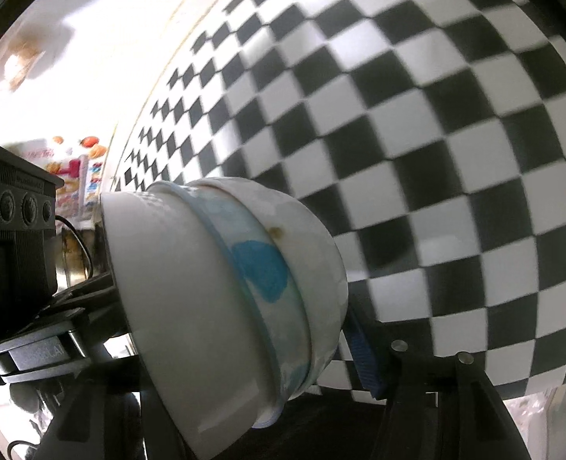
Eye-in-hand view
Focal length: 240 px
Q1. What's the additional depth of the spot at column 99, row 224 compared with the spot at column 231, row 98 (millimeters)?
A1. 578 millimeters

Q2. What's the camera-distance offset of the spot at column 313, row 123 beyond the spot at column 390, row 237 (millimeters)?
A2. 22 millimeters

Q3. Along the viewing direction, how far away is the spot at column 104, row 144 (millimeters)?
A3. 472 millimeters

